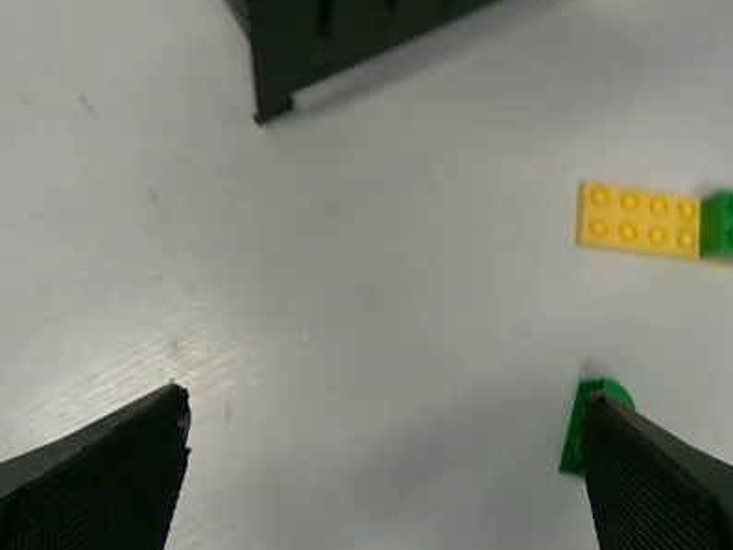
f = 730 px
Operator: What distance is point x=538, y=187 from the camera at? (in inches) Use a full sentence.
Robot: The range from the camera to point x=538, y=187 is 14.5 in.
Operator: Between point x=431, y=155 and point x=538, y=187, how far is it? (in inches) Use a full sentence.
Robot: The distance of point x=538, y=187 from point x=431, y=155 is about 2.3 in.
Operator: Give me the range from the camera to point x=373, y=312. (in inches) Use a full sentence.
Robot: From where the picture was taken, point x=373, y=312 is about 13.7 in away.
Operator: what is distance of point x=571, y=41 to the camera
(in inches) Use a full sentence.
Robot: Point x=571, y=41 lies at roughly 15.2 in from the camera.
